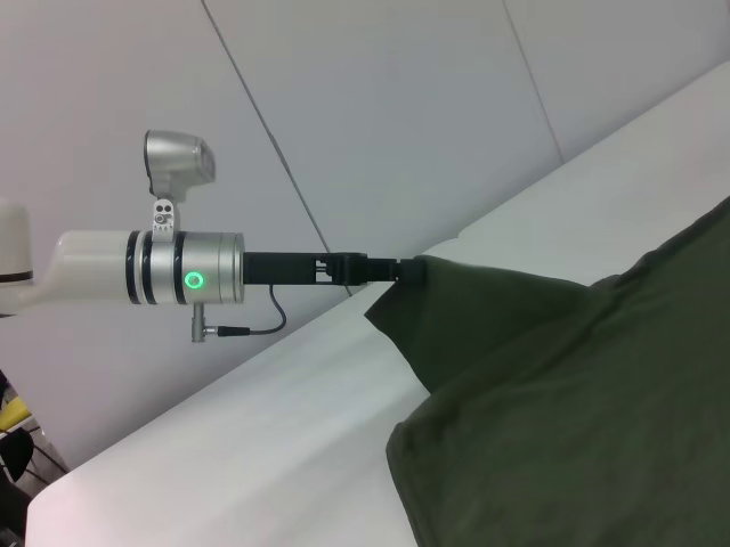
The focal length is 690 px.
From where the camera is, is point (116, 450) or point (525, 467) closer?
point (525, 467)

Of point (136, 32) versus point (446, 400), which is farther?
point (136, 32)

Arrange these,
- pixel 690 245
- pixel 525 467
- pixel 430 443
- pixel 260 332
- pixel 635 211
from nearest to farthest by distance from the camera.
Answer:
pixel 525 467, pixel 430 443, pixel 690 245, pixel 635 211, pixel 260 332

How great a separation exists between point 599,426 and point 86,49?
638mm

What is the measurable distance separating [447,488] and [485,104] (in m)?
0.663

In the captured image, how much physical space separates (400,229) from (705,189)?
15.21 inches

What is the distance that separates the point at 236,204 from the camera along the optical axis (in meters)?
0.837

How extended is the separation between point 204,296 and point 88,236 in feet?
0.282

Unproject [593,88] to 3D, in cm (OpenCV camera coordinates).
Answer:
(33.1, -28.1, 104.1)

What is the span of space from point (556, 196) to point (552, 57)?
249mm

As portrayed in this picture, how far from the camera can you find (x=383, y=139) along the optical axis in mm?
907

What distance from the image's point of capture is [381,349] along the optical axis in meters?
0.685

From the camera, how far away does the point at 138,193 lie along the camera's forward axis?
0.786 meters

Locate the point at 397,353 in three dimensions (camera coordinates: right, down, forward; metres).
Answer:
(0.024, 0.074, 0.656)

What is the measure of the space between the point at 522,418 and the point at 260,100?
53.4 cm

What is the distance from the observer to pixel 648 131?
95.4 cm

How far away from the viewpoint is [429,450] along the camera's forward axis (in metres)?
0.471

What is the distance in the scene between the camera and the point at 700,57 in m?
1.112

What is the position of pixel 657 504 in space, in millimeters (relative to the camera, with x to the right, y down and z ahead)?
(139, 111, 340)

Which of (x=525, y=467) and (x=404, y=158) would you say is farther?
(x=404, y=158)

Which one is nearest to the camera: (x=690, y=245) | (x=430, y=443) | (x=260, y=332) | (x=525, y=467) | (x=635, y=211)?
(x=525, y=467)

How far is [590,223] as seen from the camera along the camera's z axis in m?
0.737

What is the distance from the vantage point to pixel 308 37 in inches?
33.17
